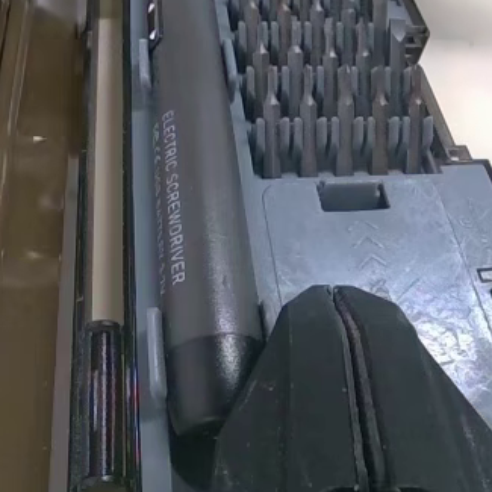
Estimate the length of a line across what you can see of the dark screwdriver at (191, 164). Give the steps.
Physical span: about 1.5 cm
Edge pixels: (156, 167), (236, 162)
Span in pixels = sqrt((236 - 156)^2 + (167 - 162)^2) = 80 px
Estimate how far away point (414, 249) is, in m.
0.115
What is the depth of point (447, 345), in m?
0.102
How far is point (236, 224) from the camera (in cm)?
10.6
